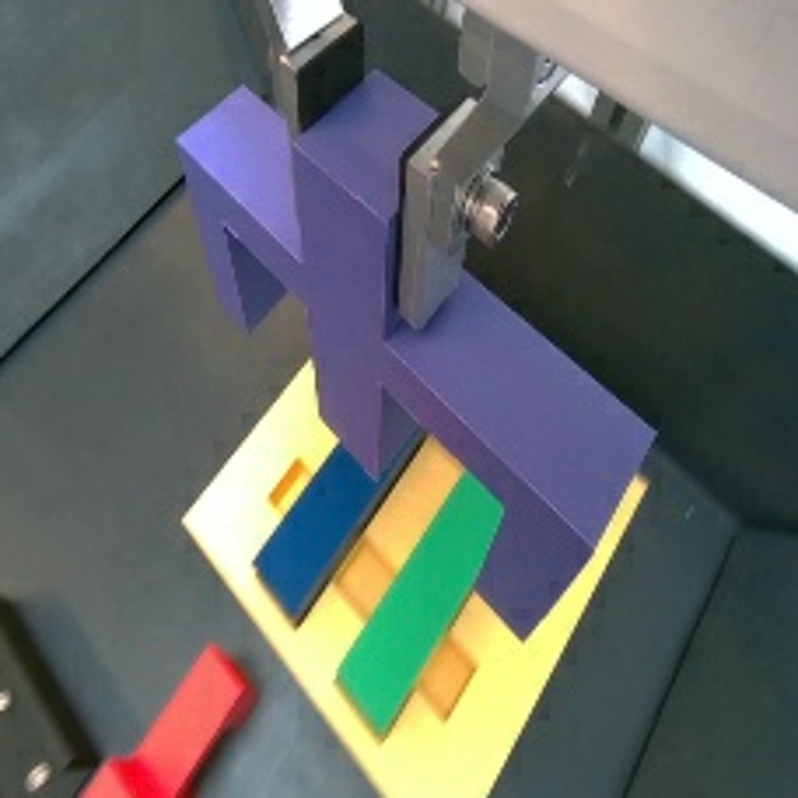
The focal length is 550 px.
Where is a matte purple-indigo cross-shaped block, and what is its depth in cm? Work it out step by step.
Pixel: (313, 218)
Opposite edges: (231, 97), (603, 525)
Size in the image = sqrt((603 - 231)^2 + (525 - 97)^2) = 567 px
Actual size: about 15.4 cm
Distance from the camera = focal length * actual size / size in the image = 550 * 15.4 / 567 = 14.9 cm
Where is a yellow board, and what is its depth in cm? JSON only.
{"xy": [477, 694], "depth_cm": 33.6}
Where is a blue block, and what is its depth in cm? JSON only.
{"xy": [316, 533], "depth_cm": 34.7}
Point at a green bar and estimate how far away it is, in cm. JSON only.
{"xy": [428, 593], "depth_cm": 33.3}
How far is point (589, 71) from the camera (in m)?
0.070
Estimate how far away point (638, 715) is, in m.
0.376
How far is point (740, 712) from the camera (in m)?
0.340
